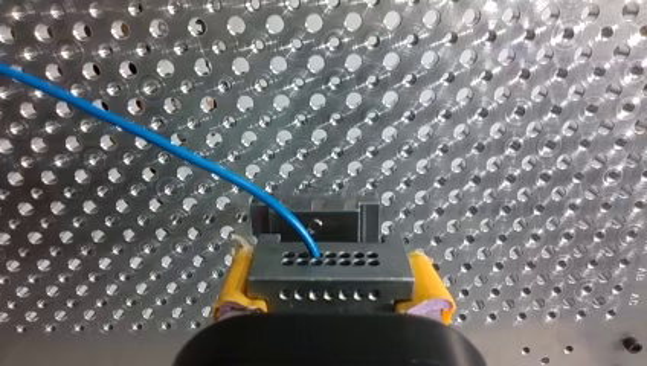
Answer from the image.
(1) I'm checking: the connector near (331,266) further than 94 mm from the camera? True or false?
Solution: true
(2) Report the depth value at the surface at (429,327). (Unit: mm)
Solution: The depth is 80 mm.
(3) Estimate depth: the surface at (60,23). (Unit: mm)
Solution: Approximately 237 mm.
(4) From where this photo was taken, how far away is the surface at (20,16) (mm)?
Solution: It's about 236 mm away.
(5) What's the distance from my viewpoint to the surface at (43,110) (mm)?
Solution: I'd estimate 255 mm.
(6) What depth would a depth sensor at the camera report for the surface at (511,148) (mm)?
Solution: The depth is 264 mm.
(7) How far apart are the connector near (331,266) and the surface at (627,119) in real space, point to point (mm)?
Solution: I'd say 224 mm.
